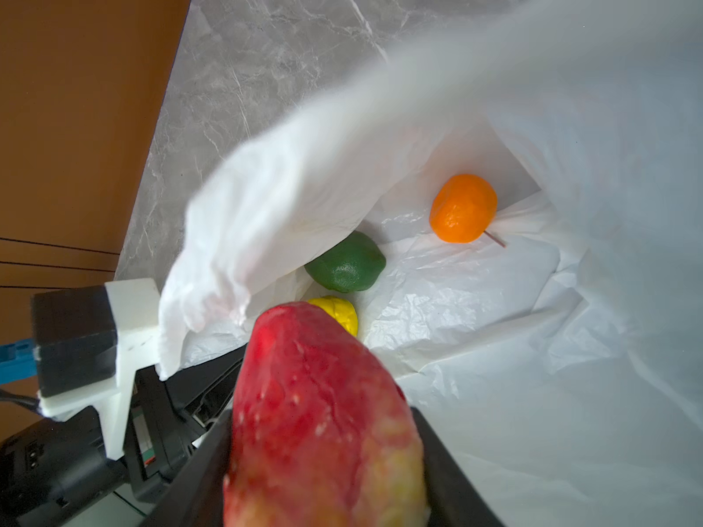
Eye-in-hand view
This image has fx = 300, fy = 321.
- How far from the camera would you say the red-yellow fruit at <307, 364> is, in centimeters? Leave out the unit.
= 8.4
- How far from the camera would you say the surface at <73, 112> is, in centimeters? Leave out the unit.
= 44.8
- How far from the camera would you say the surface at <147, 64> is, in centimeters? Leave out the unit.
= 51.9
